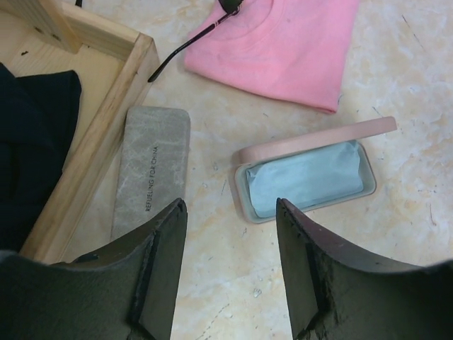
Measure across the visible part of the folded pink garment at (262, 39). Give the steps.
Real span: about 16.9 cm
Edges: (213, 29), (344, 56)
Span in pixels = sqrt((344 - 213)^2 + (56 - 29)^2) = 134 px
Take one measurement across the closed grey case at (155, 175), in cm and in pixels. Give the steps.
Real span: about 6.7 cm
Edges: (119, 171), (185, 179)
Span in pixels = sqrt((185 - 119)^2 + (179 - 171)^2) = 66 px
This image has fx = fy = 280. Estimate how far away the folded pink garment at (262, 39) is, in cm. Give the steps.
Depth = focal length * real span / span in pixels = 280 * 16.9 / 134 = 35.3 cm
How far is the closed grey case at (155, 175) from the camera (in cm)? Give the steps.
Depth = focal length * real span / span in pixels = 280 * 6.7 / 66 = 28.4 cm
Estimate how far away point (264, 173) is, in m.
0.311
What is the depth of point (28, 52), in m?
0.325
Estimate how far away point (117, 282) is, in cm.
6.1
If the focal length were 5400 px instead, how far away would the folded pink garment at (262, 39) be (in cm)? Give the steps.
Depth = focal length * real span / span in pixels = 5400 * 16.9 / 134 = 681.0 cm
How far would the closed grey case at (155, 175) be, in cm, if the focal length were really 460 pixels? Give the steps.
Depth = focal length * real span / span in pixels = 460 * 6.7 / 66 = 46.7 cm
